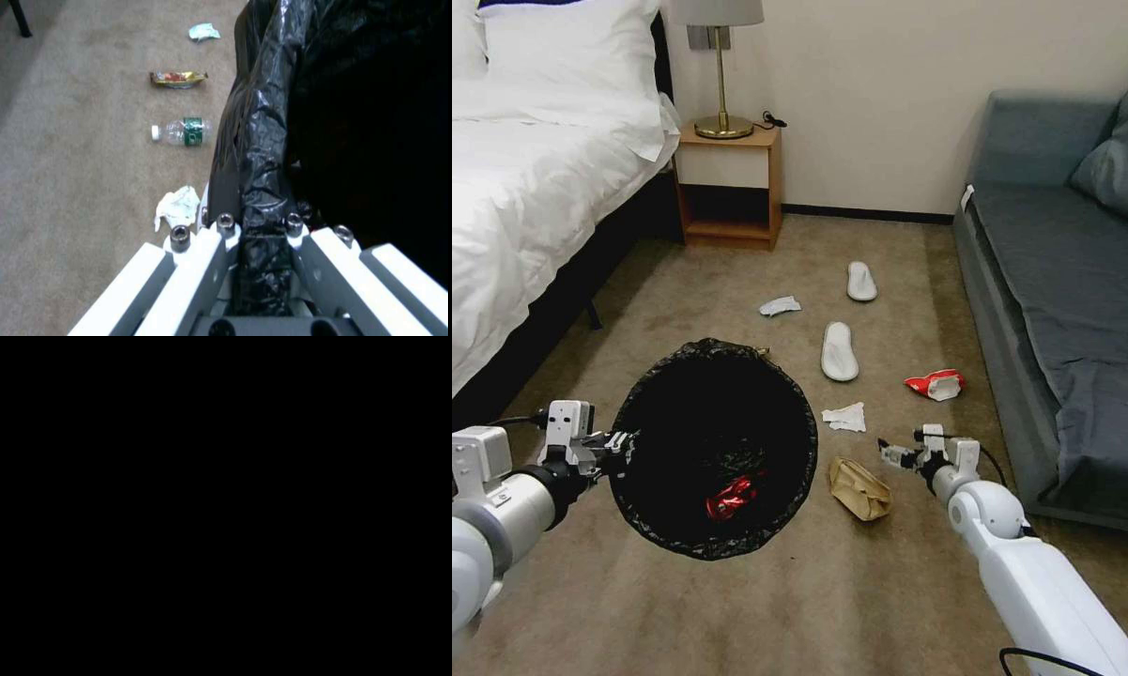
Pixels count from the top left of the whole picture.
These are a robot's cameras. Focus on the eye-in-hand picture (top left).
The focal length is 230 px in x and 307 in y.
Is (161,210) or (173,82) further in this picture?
(173,82)

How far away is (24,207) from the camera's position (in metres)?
0.50

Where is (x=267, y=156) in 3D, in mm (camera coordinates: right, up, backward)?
(19, 4, -104)

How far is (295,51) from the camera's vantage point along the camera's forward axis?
0.12 meters

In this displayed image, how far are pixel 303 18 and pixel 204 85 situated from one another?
0.74m

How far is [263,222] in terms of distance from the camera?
3.75 inches

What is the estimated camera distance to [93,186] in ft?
1.85

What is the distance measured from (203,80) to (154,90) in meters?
0.18

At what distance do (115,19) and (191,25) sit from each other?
30.7cm

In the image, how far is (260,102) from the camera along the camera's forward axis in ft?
0.36

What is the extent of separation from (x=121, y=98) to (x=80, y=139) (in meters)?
0.16

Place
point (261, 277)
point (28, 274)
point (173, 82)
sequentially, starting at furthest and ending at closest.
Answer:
point (173, 82)
point (28, 274)
point (261, 277)

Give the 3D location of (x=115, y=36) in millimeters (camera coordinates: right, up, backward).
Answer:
(-407, 364, -836)

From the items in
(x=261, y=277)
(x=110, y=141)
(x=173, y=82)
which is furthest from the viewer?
(x=173, y=82)

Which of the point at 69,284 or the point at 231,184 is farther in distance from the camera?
the point at 69,284

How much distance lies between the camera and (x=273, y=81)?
0.11 metres

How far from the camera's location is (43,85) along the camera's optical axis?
660 mm

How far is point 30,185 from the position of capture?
0.53 m

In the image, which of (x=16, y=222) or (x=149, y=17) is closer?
(x=16, y=222)

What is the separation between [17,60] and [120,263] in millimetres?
589

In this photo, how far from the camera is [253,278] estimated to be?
90mm

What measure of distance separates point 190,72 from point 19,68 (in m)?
0.51

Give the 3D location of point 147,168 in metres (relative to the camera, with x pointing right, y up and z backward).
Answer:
(-0.212, -0.004, -0.625)
